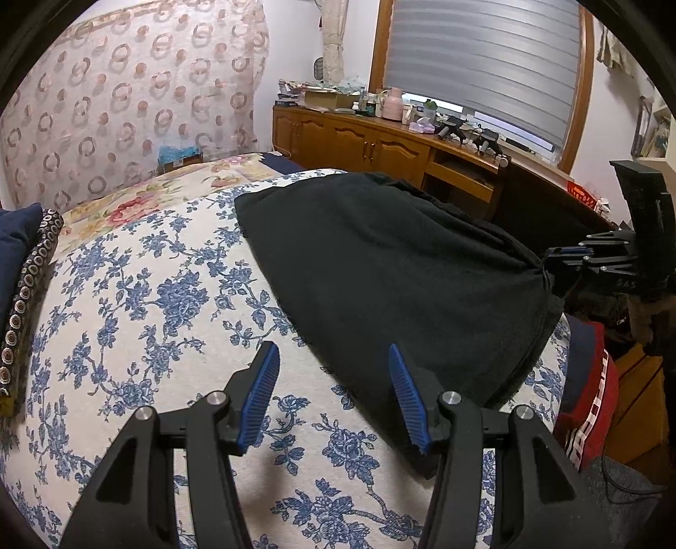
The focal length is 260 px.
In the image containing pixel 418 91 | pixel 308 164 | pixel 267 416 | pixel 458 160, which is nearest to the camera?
pixel 267 416

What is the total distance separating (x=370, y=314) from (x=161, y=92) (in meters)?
2.101

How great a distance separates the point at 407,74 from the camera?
53.72 inches

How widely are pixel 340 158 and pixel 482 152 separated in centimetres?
92.3

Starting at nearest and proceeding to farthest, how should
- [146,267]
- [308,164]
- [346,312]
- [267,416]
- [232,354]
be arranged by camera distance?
[267,416], [232,354], [346,312], [146,267], [308,164]

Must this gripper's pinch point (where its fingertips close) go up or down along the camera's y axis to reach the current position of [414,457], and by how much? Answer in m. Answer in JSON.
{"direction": "down", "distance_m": 0.070}

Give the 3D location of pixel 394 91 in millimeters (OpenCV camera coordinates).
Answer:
(388, -1246, 1344)

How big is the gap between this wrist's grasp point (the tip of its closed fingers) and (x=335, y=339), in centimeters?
4.5

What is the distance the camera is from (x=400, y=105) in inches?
54.32

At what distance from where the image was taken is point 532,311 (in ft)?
0.593

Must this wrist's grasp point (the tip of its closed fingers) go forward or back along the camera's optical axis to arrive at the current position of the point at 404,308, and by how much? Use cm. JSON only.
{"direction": "forward", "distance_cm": 6.1}

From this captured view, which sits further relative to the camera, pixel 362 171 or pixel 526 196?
pixel 362 171

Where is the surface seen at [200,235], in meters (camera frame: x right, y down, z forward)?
(-0.155, -0.052, 0.268)

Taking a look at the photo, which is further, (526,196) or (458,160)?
(458,160)

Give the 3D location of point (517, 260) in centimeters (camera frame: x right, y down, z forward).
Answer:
(18.1, -2.0, 21.3)

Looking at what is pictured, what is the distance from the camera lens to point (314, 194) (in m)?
0.292

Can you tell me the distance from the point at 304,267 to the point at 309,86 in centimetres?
185.7

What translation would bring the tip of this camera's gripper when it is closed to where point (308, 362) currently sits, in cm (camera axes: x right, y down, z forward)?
(-1.8, 2.1, 4.0)

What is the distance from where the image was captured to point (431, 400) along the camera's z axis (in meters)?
0.076

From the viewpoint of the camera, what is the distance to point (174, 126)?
1408 millimetres

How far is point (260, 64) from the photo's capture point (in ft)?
4.869

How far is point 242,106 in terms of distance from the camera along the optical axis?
5.365 feet

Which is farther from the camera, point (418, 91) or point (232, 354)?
point (418, 91)

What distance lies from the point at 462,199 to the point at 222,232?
61.73 inches

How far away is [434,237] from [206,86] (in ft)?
6.854

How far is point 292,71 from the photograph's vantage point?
5.637ft

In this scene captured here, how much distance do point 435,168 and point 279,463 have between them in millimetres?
1345
